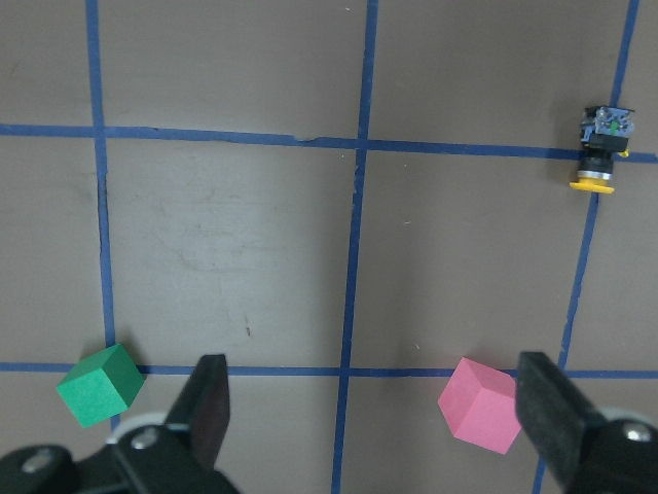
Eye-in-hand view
> please estimate depth for the spot at (101,226)
(Unit: cm) Just the number.
44.9
> please estimate depth for the spot at (204,225)
(Unit: cm) Just the number.
45.6
> please estimate depth for the spot at (315,473)
(Unit: cm) Just the number.
53.6
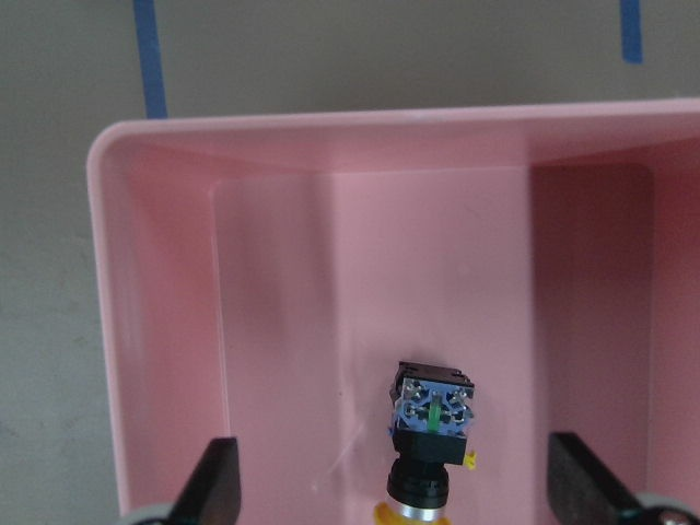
> please estimate depth for the spot at (167,479)
(Unit: cm) Just the number.
19.0
> please estimate depth for the spot at (532,210)
(Unit: cm) Just the number.
24.9
> please estimate depth for the spot at (319,57)
(Unit: cm) Just the number.
24.2
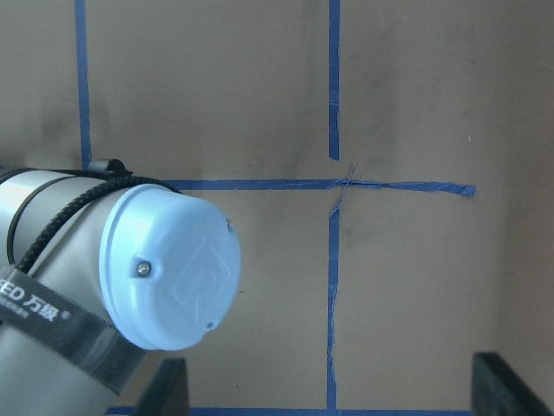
> please estimate depth for the spot at (117,293)
(Unit: cm) Just the number.
22.0
> please estimate depth for the spot at (232,248)
(Unit: cm) Just the number.
25.4
> please estimate depth for the spot at (427,340)
(Unit: cm) Just the number.
46.8
